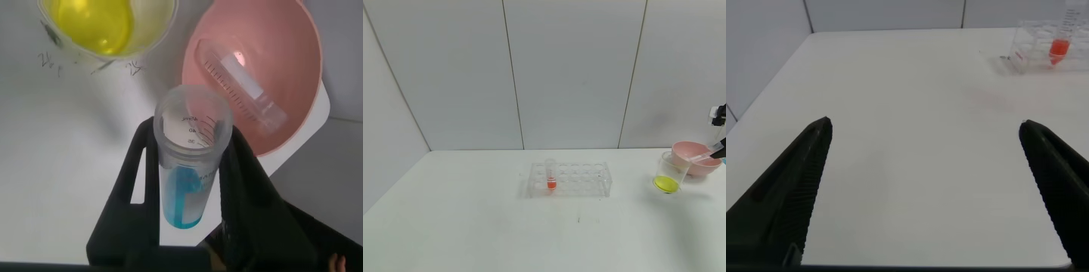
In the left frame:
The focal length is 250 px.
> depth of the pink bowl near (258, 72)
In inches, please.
approximately 11.0 in
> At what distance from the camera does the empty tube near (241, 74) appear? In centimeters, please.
approximately 25.5 cm
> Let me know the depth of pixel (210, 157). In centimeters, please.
approximately 10.2 cm
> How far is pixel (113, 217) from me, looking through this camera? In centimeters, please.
approximately 7.4 cm
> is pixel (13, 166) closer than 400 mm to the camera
yes
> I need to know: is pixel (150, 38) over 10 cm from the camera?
yes
